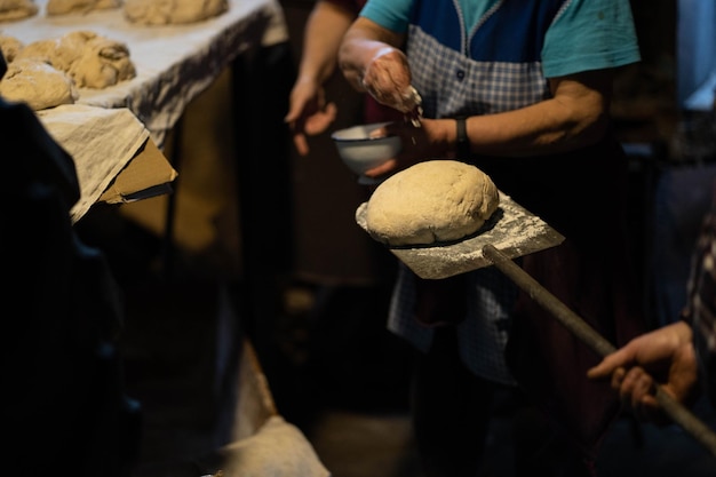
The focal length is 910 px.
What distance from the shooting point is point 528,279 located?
1.35 meters

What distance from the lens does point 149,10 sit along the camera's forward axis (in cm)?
259

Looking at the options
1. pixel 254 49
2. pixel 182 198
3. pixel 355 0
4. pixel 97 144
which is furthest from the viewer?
pixel 182 198

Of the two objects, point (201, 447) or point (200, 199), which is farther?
point (200, 199)

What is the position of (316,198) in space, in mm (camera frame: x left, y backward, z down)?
(151, -3299, -145)

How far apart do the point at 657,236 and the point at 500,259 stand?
1827 millimetres

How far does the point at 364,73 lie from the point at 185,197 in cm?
226

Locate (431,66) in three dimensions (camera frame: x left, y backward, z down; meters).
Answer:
(-0.15, -1.84, -0.35)

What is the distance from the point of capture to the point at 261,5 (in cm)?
287

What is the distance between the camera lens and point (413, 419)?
92.0 inches

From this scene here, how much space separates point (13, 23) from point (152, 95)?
781 mm

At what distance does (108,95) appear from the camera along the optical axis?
6.18 ft

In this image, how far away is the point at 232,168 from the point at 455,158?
89.9 inches

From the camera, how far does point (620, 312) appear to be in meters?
1.94

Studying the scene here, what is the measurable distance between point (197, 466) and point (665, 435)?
1465 mm

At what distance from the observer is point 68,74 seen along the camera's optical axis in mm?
1946

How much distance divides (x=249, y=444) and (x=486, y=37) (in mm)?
975

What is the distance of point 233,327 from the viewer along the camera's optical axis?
9.59 ft

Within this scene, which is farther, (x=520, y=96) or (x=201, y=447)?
(x=201, y=447)

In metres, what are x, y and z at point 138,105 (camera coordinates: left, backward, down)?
(0.48, -1.98, -0.29)

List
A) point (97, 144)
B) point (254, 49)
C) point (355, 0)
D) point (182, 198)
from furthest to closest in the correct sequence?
point (182, 198)
point (254, 49)
point (355, 0)
point (97, 144)

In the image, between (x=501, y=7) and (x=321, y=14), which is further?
(x=321, y=14)

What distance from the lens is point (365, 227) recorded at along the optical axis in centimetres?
169
